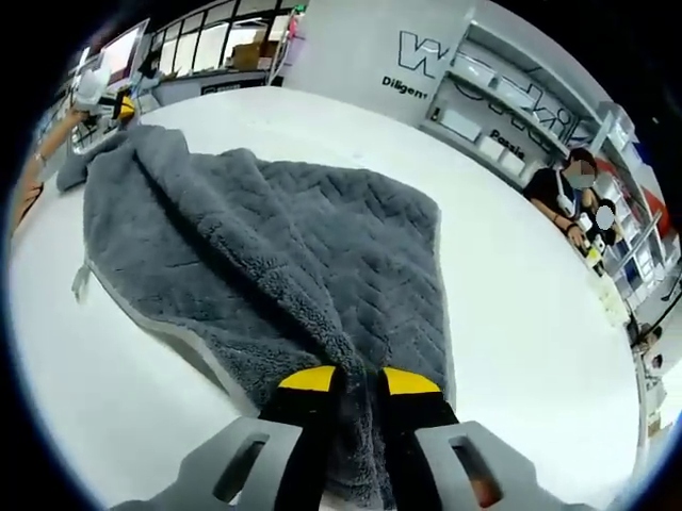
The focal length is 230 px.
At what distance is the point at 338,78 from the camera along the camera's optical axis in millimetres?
1845

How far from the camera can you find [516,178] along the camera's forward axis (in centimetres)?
160.1

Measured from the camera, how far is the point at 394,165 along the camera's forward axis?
0.364m

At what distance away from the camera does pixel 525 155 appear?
5.678ft

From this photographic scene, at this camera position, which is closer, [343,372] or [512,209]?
[343,372]

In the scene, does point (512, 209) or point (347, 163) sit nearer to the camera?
point (347, 163)

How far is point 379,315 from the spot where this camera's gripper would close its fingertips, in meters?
0.028

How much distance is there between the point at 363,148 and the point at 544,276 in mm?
413

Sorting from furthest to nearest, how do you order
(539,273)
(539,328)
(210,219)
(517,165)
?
(517,165) > (539,273) > (539,328) > (210,219)

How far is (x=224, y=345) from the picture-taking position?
0.102 meters

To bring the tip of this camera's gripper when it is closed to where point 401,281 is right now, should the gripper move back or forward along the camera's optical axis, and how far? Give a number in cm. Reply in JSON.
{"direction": "forward", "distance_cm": 3.4}

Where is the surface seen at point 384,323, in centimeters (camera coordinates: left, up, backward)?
(-1.9, -3.6, -13.9)

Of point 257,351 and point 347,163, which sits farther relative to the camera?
point 347,163

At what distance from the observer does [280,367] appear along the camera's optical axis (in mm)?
104

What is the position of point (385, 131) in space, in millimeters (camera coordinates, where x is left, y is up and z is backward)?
(-85, 370, -535)

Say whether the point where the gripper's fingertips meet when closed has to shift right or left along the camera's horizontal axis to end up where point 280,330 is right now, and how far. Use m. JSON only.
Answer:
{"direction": "left", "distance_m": 0.052}

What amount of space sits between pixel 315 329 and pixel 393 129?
0.672 m

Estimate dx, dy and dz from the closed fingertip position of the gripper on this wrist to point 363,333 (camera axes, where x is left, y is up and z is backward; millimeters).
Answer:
(5, 14, -7)

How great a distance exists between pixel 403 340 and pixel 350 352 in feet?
0.117

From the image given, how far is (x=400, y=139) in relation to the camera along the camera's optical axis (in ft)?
1.681

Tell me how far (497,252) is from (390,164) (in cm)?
22.9

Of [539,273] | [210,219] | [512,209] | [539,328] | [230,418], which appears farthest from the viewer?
[512,209]

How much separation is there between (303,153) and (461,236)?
9.92 inches

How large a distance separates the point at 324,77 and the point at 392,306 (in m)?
2.751

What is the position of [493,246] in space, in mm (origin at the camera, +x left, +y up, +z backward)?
(-210, 30, -292)

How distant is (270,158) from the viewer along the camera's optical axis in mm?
263

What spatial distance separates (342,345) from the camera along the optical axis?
11.6cm
